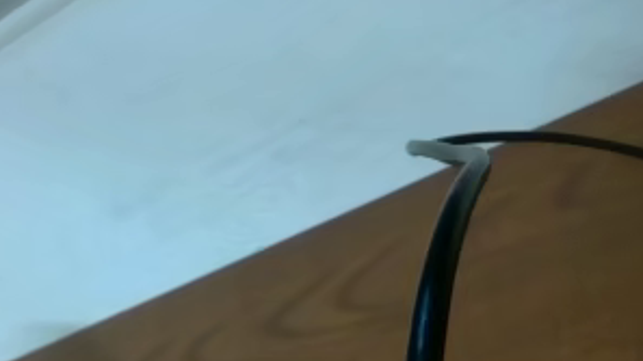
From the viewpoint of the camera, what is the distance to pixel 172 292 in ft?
2.894

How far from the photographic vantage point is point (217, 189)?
0.748m

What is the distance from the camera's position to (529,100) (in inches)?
26.17

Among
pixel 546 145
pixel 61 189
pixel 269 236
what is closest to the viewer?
pixel 546 145

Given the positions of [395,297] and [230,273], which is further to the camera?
[230,273]

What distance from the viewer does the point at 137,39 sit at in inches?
23.84

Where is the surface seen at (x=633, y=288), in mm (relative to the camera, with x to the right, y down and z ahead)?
(257, 89, 551)

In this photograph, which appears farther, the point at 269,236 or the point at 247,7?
the point at 269,236

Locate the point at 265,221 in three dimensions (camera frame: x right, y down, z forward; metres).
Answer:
(-0.060, 0.047, 0.792)

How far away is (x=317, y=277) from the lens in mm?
759

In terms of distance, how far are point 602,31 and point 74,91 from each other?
0.468 metres

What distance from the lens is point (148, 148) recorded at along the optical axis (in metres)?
0.698

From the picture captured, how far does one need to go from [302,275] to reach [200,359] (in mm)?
150

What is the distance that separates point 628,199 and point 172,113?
0.419 m

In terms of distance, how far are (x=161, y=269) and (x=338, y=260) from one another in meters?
0.228

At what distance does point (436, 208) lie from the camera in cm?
71.4

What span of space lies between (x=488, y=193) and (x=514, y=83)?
0.368 feet

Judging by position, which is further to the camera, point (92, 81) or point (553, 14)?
point (92, 81)

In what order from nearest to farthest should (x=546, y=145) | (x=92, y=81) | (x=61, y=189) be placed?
(x=92, y=81)
(x=546, y=145)
(x=61, y=189)

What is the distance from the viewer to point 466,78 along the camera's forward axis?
64.4 cm

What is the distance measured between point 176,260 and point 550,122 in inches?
17.77

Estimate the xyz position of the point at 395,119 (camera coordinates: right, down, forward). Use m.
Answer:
(0.072, -0.058, 0.680)

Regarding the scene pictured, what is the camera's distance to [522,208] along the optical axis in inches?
25.79
